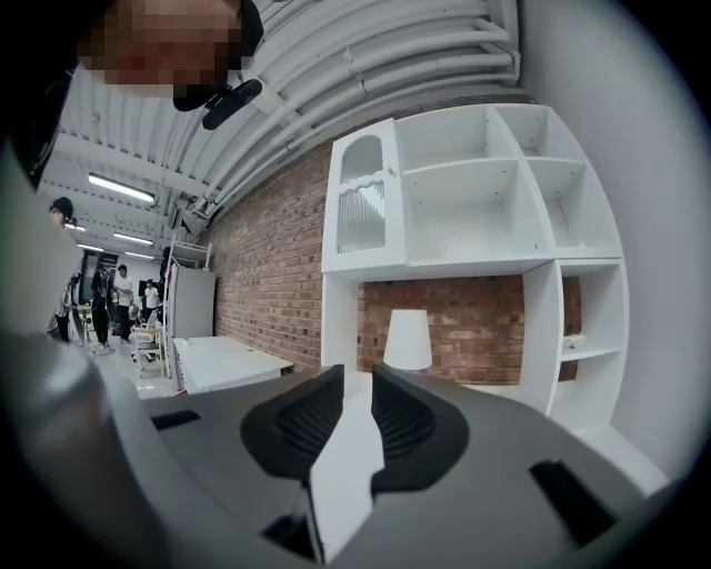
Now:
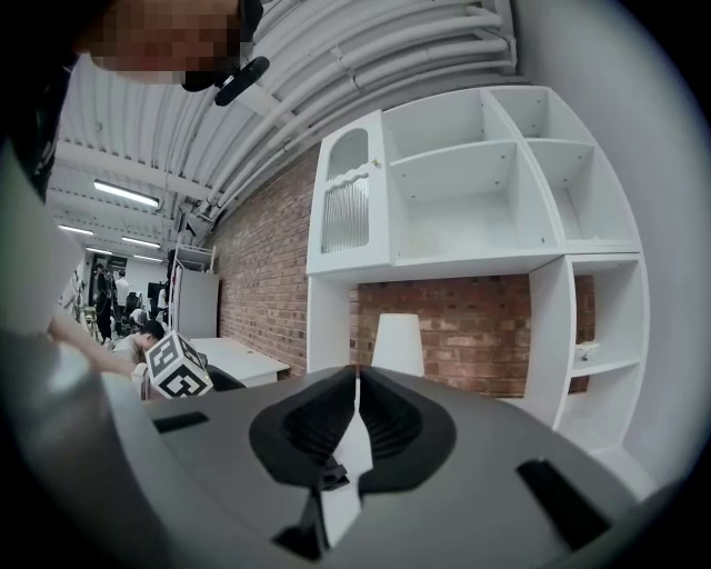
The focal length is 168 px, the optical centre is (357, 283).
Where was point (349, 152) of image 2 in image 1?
[362, 158]
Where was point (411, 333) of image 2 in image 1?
[421, 328]
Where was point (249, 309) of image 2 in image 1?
[248, 307]
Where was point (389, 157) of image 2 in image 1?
[402, 166]
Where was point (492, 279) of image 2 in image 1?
[489, 279]
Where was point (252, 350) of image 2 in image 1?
[252, 348]
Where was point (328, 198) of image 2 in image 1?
[342, 201]
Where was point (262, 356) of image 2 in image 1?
[263, 354]
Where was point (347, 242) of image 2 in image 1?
[363, 244]
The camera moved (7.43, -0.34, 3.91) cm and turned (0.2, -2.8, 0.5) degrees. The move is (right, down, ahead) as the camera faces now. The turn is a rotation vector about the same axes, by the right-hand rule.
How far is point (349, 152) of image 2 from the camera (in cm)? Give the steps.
Match in image 1: (362, 158)
Lens distortion: too large to triangulate
Depth by eye: about 54.2 cm
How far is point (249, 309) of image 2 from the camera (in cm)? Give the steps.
Match in image 1: (248, 307)
Lens distortion: too large to triangulate
Depth by eye: about 142.7 cm
